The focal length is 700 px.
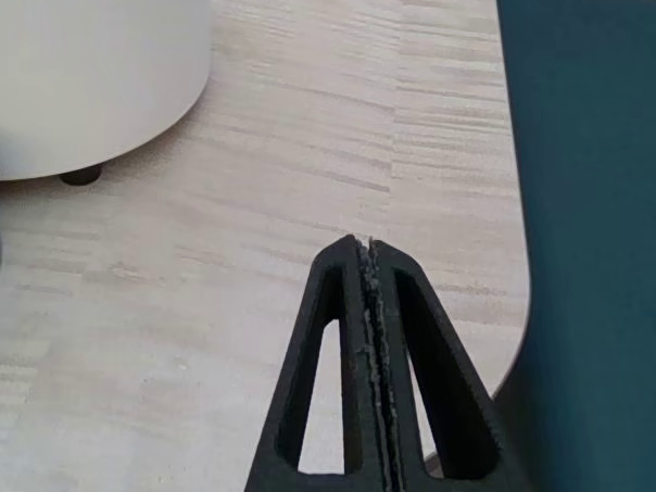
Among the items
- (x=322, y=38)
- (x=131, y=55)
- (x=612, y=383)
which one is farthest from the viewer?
(x=612, y=383)

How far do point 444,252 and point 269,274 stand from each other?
0.080 m

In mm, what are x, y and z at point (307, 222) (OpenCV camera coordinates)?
(-10, -10, 324)

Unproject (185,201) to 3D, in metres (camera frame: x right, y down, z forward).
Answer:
(-0.067, -0.020, 0.327)

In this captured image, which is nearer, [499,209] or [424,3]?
[499,209]

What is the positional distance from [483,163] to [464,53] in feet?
0.361

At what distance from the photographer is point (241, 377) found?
0.861 ft

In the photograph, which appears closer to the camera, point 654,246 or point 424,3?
point 424,3

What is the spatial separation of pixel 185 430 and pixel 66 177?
0.492 feet

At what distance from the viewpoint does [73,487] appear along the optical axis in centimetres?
22.5

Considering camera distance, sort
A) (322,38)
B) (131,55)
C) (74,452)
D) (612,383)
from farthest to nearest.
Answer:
(612,383) → (322,38) → (131,55) → (74,452)

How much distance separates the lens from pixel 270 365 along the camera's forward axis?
0.269 m

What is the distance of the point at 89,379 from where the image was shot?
256 millimetres

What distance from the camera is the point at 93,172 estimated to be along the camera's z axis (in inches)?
13.13

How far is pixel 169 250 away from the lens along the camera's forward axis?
1.001ft

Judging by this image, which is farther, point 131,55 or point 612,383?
point 612,383

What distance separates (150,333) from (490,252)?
0.154 m

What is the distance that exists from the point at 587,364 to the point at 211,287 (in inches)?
18.83

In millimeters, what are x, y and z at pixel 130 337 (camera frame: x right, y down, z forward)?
(-78, 36, 271)

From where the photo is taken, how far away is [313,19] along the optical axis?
0.461 m

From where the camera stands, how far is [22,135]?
0.295 meters

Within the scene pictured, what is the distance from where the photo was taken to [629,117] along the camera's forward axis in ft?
3.117

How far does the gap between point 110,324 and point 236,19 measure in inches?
9.92
